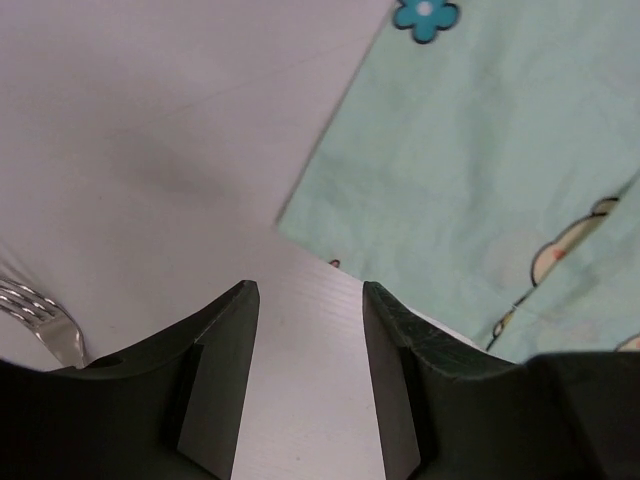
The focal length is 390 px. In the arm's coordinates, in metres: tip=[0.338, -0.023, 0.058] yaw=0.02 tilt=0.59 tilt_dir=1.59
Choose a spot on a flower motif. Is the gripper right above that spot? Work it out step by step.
Flower motif: pixel (425, 17)
Going straight down, the gripper lands at: (311, 251)
Offset right in the picture ≈ 0.049 m
Offset up in the picture ≈ 0.101 m
Picture right, in the arm's axes = (cos(yaw), sin(yaw)) = (cos(0.02), sin(0.02)) = (1.000, 0.020)
Picture up, in the arm's axes = (-sin(yaw), cos(yaw)) = (-0.020, 1.000)
Move = offset right · picture right + offset up · picture up = 0.049 · (1.000, 0.020) + 0.101 · (-0.020, 1.000) = (0.047, 0.102) m
Target = tip + move = (0.338, -0.023) + (0.047, 0.102) = (0.385, 0.079) m
Distance to move = √(0.047² + 0.102²) = 0.112 m
Lined up (within 0.02 m)? 0.112 ≥ 0.02, so no
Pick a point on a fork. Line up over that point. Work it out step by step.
Fork: pixel (47, 320)
Going straight down, the gripper lands at: (311, 251)
Offset right in the picture ≈ -0.143 m
Offset up in the picture ≈ -0.038 m
Picture right, in the arm's axes = (cos(yaw), sin(yaw)) = (cos(0.02), sin(0.02)) = (1.000, 0.020)
Picture up, in the arm's axes = (-sin(yaw), cos(yaw)) = (-0.020, 1.000)
Move = offset right · picture right + offset up · picture up = -0.143 · (1.000, 0.020) + (-0.038) · (-0.020, 1.000) = (-0.142, -0.041) m
Target = tip + move = (0.338, -0.023) + (-0.142, -0.041) = (0.196, -0.064) m
Distance to move = √((-0.142)² + (-0.041)²) = 0.148 m
Lined up to begin with (within 0.02 m)? 0.148 ≥ 0.02, so no
